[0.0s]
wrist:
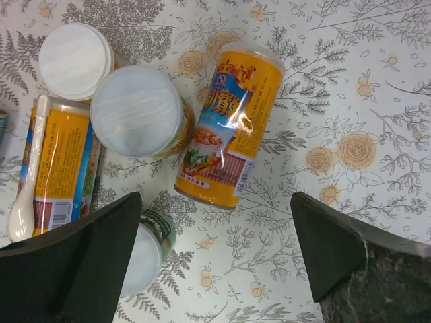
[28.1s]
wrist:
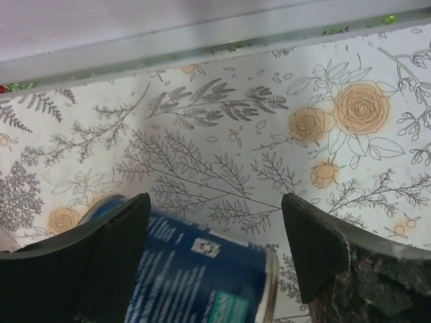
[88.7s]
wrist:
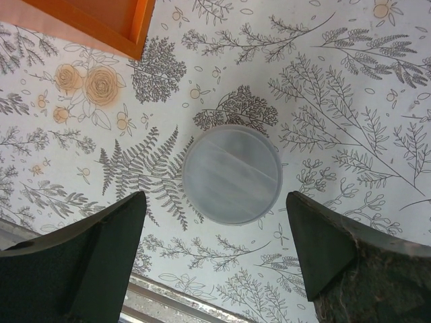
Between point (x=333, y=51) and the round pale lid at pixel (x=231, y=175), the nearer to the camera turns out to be the round pale lid at pixel (x=231, y=175).
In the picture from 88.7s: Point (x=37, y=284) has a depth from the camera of 2.4 in.
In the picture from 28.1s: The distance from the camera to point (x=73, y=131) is 8.7 in.
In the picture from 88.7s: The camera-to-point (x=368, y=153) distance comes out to 8.6 in.
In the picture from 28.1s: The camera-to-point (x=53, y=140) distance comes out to 8.8 in.
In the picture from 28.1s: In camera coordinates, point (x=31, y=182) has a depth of 8.9 in.
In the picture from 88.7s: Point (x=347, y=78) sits 8.5 in from the camera.
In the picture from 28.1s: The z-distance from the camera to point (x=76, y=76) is 9.2 in.
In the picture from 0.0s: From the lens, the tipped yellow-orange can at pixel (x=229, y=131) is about 9.0 in away.
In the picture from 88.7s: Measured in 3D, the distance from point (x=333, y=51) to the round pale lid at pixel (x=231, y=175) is 5.4 in.
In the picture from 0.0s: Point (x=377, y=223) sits 11.1 in from the camera.
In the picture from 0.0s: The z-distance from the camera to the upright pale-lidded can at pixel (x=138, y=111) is 8.3 in.
